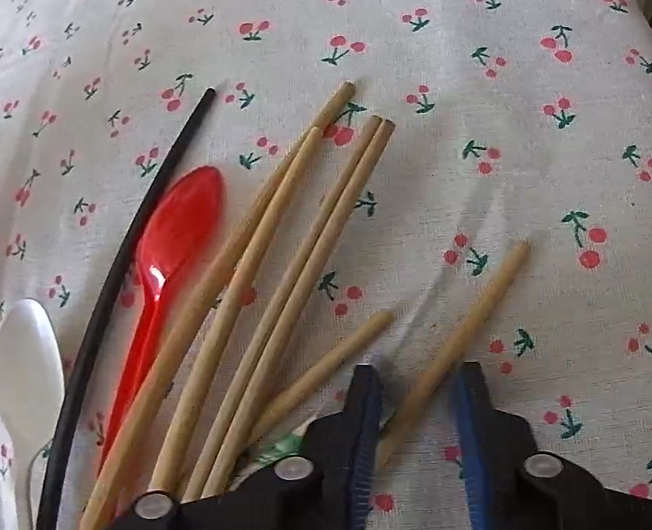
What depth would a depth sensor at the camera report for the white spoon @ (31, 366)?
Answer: ~156 millimeters
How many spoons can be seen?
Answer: There are two spoons.
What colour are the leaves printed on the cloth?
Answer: Green
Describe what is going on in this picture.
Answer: Spoons, light wooden sticks and a thin dark rod lie on a cloth printed with small cherries. The jaws of a gripper reach in from the bottom edge, with one wooden stick set apart from the others between them.
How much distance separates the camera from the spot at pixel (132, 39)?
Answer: ~193 millimeters
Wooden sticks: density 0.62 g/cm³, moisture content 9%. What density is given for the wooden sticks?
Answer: 0.62 g/cm³
